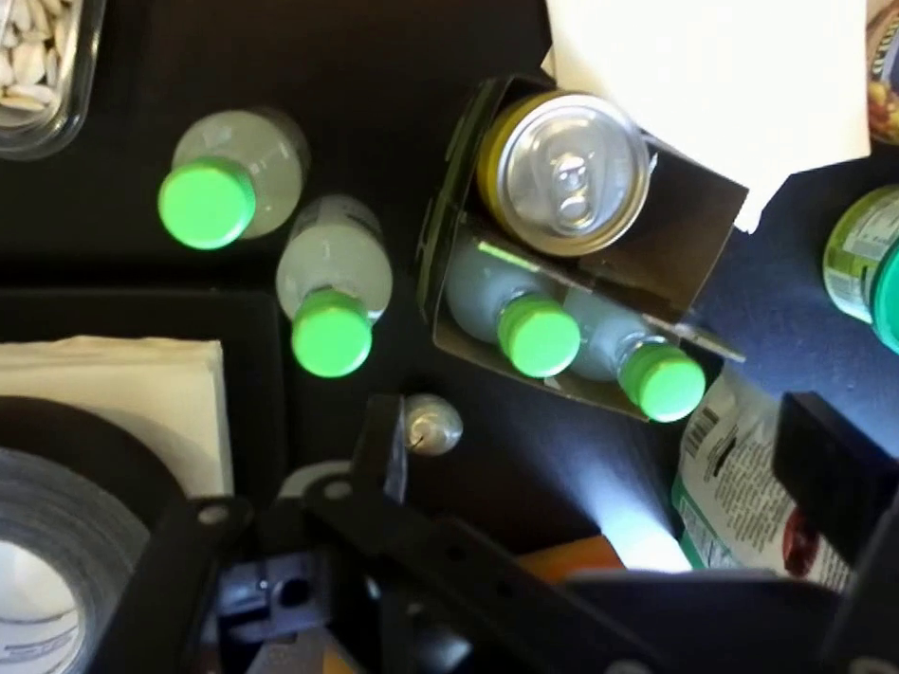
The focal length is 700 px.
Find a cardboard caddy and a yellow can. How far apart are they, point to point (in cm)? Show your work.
Cardboard caddy: at (651, 272), depth ≈ 31.3 cm
Yellow can: at (561, 160), depth ≈ 24.2 cm
Offset in the image plane ≈ 6.0 cm
Depth offset = 31.3 − 24.2 = 7.1 cm
Straight-line distance = √(offset in the image plane² + depth offset²) = √(6.0² + 7.1²) = 9.3 cm
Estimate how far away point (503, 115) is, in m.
0.264
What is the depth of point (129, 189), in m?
0.358
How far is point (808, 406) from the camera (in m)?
0.148
